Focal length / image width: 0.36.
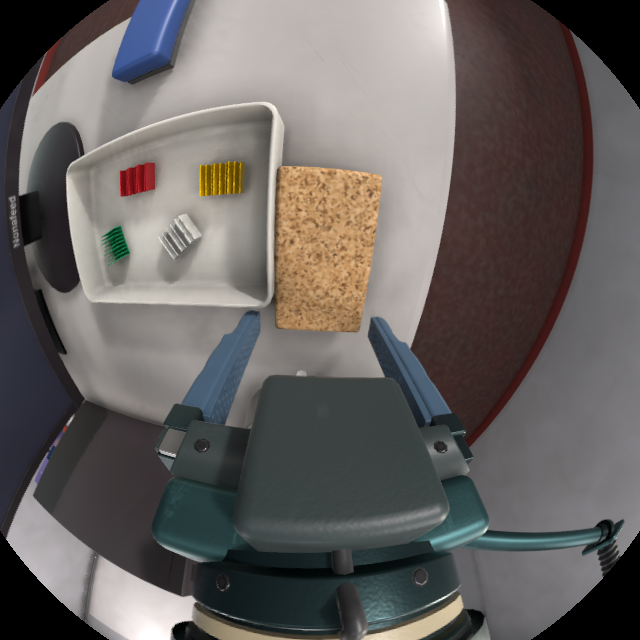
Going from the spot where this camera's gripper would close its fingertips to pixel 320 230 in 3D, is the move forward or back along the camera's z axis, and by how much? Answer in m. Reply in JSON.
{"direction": "back", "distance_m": 0.039}

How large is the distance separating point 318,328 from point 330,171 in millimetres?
104

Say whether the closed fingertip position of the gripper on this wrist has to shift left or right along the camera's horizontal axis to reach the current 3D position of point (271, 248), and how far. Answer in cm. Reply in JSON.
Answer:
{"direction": "left", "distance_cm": 2.5}

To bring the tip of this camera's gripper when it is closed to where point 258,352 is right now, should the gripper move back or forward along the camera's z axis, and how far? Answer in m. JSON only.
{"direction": "forward", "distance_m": 0.042}

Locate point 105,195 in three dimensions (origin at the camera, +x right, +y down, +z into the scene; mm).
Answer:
(-191, -111, 120)

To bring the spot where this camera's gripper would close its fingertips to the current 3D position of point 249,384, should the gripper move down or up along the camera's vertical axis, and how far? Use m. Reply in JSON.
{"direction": "down", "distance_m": 0.066}

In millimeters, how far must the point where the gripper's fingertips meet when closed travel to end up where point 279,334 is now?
47

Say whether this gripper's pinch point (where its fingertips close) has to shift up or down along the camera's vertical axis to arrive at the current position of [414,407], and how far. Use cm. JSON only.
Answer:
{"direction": "down", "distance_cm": 3.4}

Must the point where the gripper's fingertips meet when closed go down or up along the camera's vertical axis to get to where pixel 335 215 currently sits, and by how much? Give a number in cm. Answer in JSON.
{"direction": "up", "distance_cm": 6.4}

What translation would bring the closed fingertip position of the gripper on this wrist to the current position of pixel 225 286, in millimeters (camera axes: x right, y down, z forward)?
(-70, -29, 0)

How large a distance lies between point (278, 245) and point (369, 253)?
0.056 meters

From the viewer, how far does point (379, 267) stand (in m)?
0.172

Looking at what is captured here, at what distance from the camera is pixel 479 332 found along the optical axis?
113.5cm

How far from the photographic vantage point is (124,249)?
0.147m

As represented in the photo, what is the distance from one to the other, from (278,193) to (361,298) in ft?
0.280

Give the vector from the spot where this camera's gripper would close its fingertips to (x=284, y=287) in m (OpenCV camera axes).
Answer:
(-0.020, -0.024, -0.021)

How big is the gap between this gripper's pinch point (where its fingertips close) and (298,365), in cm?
6.8

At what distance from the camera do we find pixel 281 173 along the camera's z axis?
111mm

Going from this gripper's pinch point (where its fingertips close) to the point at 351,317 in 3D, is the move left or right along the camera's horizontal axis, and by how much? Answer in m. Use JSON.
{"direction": "right", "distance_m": 0.025}

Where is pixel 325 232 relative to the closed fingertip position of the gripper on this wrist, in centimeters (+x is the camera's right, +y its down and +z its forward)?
(0.7, -5.5, -3.9)
